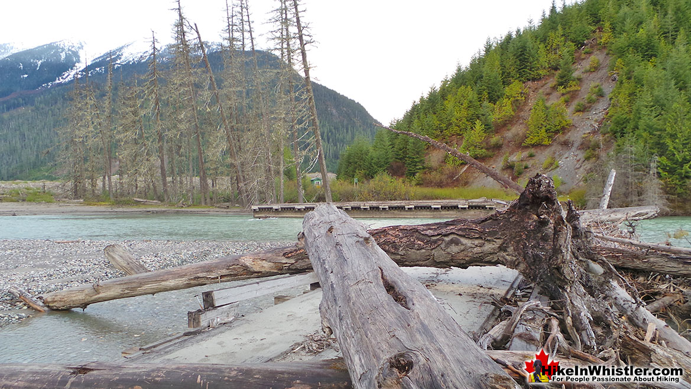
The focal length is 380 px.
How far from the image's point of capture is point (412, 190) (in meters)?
27.7

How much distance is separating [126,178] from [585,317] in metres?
43.5

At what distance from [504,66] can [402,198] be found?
80.8ft

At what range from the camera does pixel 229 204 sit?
32.1 meters

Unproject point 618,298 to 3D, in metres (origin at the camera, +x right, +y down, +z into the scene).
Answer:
(2.08, 0.79, 2.90)

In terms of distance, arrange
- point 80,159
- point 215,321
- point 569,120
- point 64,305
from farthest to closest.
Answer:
point 80,159 > point 569,120 > point 64,305 > point 215,321

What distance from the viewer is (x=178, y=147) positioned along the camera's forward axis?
40.5 m

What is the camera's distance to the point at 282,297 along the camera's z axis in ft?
18.0

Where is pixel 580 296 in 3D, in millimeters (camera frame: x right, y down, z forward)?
(1764, 765, 2863)

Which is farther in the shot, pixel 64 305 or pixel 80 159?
pixel 80 159

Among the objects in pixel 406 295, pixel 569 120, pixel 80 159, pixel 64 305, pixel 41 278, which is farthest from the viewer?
pixel 80 159

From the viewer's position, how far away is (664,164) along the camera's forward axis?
2061cm

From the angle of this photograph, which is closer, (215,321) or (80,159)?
(215,321)

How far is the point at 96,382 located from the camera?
79.9 inches

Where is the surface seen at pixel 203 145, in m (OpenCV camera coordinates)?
(-16.91, -5.81, 45.50)

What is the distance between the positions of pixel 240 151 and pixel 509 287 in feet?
94.4

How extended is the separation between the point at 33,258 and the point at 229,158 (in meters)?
20.2

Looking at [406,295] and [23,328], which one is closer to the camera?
[406,295]

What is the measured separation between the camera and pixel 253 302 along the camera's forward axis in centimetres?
590

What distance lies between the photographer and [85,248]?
11.1m

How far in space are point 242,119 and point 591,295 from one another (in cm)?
3270

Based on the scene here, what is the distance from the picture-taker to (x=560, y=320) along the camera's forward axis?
9.00 ft

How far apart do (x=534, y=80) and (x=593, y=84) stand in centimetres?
625
